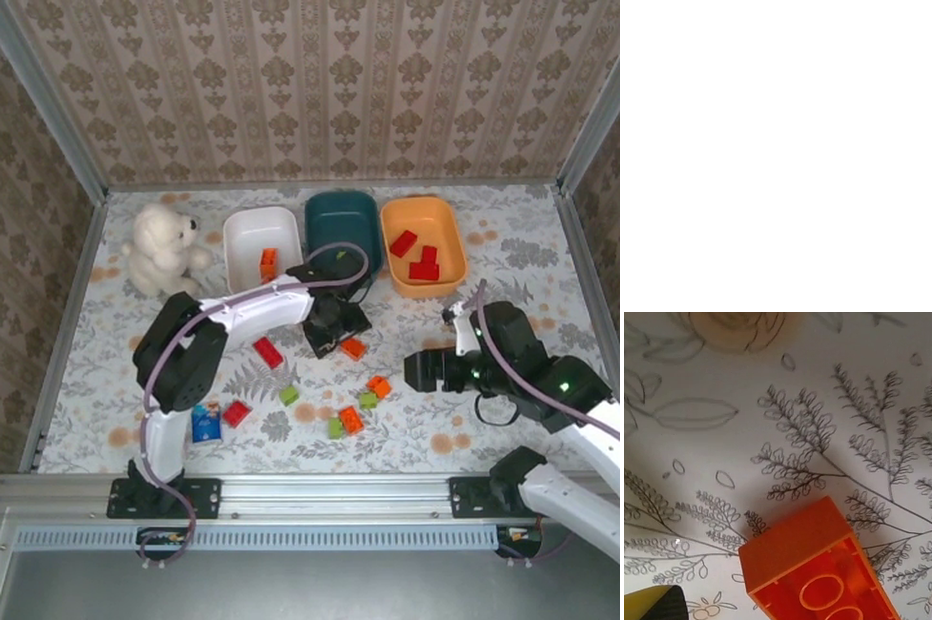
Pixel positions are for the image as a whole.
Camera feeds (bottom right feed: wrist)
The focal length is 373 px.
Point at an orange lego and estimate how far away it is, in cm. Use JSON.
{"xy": [819, 584], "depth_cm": 10.5}
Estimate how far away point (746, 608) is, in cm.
12.8
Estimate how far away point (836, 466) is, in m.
0.114
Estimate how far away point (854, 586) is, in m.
0.110
